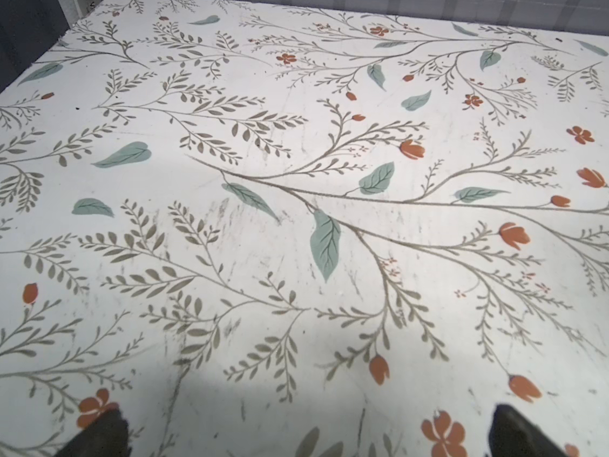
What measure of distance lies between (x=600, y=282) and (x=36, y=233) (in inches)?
10.85

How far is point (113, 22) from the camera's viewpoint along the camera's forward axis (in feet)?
1.024

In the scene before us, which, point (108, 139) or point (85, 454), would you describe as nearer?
point (85, 454)

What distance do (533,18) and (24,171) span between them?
438 mm

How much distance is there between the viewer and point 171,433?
0.132m

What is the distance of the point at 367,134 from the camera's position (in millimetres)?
233

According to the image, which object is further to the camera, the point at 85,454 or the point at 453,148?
the point at 453,148

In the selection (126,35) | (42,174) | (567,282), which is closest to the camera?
(567,282)

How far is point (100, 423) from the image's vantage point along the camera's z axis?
0.087 metres

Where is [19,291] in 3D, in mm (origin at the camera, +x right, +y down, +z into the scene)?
(-128, 26, 162)

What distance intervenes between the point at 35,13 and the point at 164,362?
15.23 inches

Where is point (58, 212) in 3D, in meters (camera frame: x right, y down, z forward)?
(-0.129, -0.008, 0.189)

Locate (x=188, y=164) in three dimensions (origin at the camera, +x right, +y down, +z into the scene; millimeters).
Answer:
(-68, -35, 212)

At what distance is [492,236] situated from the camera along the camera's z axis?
18.8 cm

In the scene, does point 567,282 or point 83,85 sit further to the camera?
point 83,85

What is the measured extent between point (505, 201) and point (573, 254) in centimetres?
3.9

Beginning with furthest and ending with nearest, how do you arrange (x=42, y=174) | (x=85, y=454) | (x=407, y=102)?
1. (x=407, y=102)
2. (x=42, y=174)
3. (x=85, y=454)

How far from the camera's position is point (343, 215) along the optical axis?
193 millimetres

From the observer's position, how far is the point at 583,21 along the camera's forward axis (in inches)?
13.57

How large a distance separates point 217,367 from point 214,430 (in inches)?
0.83

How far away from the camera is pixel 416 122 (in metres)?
0.241

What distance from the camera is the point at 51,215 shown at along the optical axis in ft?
0.616

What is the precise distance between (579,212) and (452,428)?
13.8 cm
